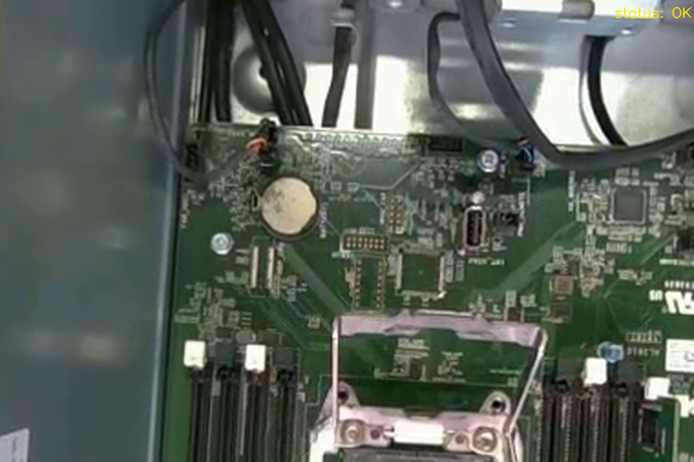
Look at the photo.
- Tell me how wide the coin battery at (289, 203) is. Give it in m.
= 0.02
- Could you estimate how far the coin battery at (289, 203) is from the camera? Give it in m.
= 0.26
